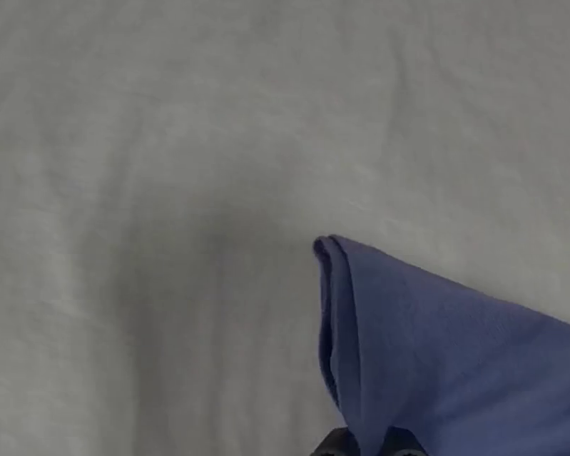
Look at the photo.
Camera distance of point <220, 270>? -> 20.0 centimetres
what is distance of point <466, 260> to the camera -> 21.7 centimetres
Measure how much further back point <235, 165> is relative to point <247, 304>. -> 3.5 centimetres
